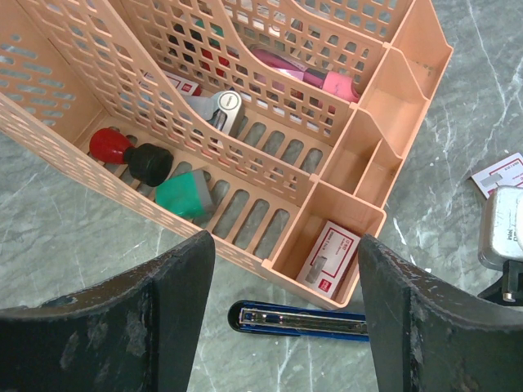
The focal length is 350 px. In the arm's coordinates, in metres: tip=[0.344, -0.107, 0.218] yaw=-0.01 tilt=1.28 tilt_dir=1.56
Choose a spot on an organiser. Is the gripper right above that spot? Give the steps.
Organiser: pixel (54, 61)
Spot straight below the gripper: (285, 286)
Offset right in the image ≈ -0.210 m
Offset up in the image ≈ 0.185 m
Image right, in the arm's axes = (cos(yaw), sin(yaw)) = (cos(-0.01), sin(-0.01)) = (1.000, -0.010)
Image up, in the arm's axes = (-sin(yaw), cos(yaw)) = (0.010, 1.000)
Move = offset right × image right + offset up × image up = -0.210 × (1.000, -0.010) + 0.185 × (0.010, 1.000) = (-0.208, 0.187) m
Goal = tip + move = (0.344, -0.107) + (-0.208, 0.187) = (0.136, 0.080) m
Distance to move = √((-0.208)² + 0.187²) = 0.280 m
Lined up (within 0.02 m)? 0.280 ≥ 0.02, so no
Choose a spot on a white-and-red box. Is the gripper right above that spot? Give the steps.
White-and-red box: pixel (321, 275)
Spot straight below the gripper: (285, 286)
Offset right in the image ≈ 0.033 m
Offset up in the image ≈ 0.019 m
Image right, in the arm's axes = (cos(yaw), sin(yaw)) = (cos(-0.01), sin(-0.01)) = (1.000, -0.010)
Image up, in the arm's axes = (-sin(yaw), cos(yaw)) = (0.010, 1.000)
Move = offset right × image right + offset up × image up = 0.033 × (1.000, -0.010) + 0.019 × (0.010, 1.000) = (0.033, 0.019) m
Goal = tip + move = (0.344, -0.107) + (0.033, 0.019) = (0.377, -0.088) m
Distance to move = √(0.033² + 0.019²) = 0.038 m
Lined up (within 0.02 m)? 0.038 ≥ 0.02, so no
